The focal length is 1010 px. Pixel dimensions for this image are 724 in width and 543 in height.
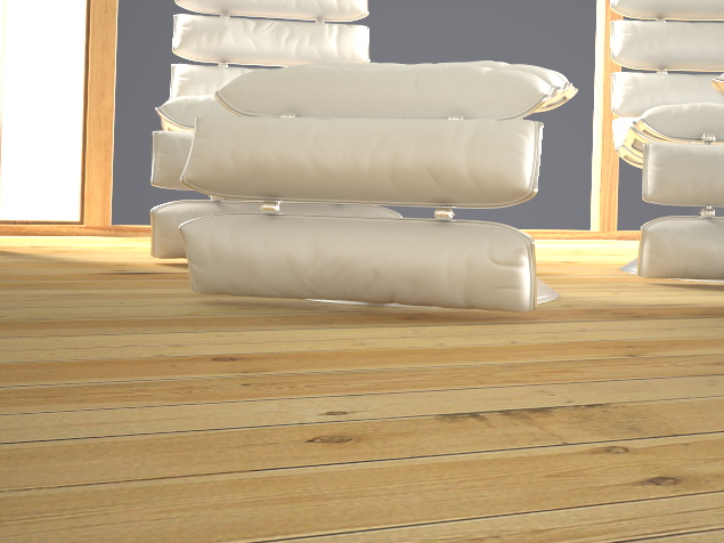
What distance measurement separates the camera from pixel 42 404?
92 centimetres

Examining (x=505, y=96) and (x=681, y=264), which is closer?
(x=505, y=96)

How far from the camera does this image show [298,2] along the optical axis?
2.97m

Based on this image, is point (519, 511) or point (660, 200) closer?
point (519, 511)

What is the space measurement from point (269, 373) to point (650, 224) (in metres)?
1.24

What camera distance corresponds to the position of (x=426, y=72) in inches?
63.5

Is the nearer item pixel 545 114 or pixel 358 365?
pixel 358 365

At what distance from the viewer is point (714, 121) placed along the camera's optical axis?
6.88 ft

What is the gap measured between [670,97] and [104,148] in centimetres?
178

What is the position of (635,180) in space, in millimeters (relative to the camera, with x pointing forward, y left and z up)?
(3912, -1081, 355)

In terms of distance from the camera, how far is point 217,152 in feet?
5.19

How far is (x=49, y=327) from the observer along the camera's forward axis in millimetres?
1363

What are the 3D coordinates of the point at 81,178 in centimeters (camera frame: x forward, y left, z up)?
(332, 90, 30)

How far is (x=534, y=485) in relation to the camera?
695mm

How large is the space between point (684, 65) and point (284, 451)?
7.32ft

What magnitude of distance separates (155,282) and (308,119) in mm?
548

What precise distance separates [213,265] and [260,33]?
1.47 metres

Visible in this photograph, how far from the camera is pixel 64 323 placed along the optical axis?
4.61ft

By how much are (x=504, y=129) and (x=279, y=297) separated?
0.44 metres

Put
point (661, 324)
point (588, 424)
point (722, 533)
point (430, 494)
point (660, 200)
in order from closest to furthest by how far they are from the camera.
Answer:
point (722, 533)
point (430, 494)
point (588, 424)
point (661, 324)
point (660, 200)

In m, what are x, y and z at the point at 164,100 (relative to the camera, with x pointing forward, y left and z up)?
(3.35, 0.65, 0.56)

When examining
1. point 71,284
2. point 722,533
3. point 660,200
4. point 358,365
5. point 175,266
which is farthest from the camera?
point 175,266

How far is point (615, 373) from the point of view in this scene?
110cm
